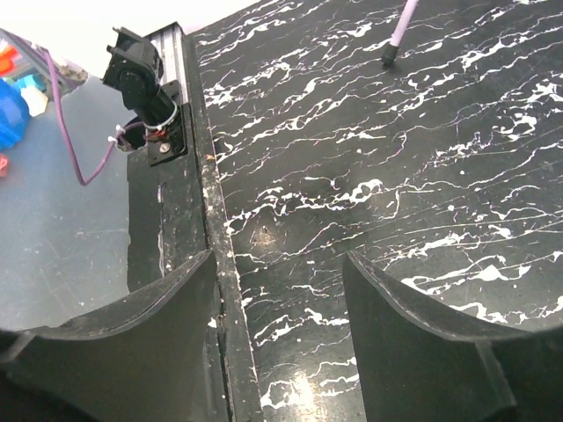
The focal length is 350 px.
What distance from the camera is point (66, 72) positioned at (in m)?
0.791

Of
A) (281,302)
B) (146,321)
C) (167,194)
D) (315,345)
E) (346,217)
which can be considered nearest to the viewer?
(146,321)

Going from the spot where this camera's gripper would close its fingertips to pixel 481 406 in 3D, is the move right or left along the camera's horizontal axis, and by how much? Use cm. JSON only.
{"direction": "right", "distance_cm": 3.3}

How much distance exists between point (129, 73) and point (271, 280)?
0.356m

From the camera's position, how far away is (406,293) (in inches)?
3.82

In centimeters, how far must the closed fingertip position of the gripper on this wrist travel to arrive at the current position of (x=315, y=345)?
23.4

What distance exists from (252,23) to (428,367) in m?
0.748

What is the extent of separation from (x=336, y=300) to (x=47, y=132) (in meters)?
0.716

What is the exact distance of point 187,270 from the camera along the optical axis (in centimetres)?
11.8

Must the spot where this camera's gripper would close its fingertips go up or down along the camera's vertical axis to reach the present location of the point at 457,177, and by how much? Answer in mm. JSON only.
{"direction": "up", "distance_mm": 62}

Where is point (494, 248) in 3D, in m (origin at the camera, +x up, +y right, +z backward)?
(-0.034, 0.213, -0.343)

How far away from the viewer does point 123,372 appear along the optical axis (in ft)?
0.214

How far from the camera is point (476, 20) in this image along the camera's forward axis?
502 millimetres

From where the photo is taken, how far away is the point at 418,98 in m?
0.465

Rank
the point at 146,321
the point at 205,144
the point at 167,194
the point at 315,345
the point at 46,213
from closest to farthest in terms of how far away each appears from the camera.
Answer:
1. the point at 146,321
2. the point at 315,345
3. the point at 167,194
4. the point at 205,144
5. the point at 46,213

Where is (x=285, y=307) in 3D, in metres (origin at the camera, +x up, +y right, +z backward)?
(-0.102, 0.004, -0.380)

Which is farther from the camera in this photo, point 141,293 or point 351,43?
point 351,43

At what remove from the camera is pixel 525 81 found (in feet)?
1.400

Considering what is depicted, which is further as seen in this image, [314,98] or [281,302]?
[314,98]

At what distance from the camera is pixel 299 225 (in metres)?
0.425

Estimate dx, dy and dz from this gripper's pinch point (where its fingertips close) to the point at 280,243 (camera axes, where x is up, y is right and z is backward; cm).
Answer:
(-1.5, -0.1, -27.2)

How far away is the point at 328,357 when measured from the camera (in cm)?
34.1

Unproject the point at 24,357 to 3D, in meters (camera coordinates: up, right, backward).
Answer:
(-0.019, -0.034, -0.044)

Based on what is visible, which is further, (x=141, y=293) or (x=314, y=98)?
(x=314, y=98)

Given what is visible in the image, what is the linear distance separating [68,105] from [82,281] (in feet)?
1.539

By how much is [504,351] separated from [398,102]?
1.574 feet
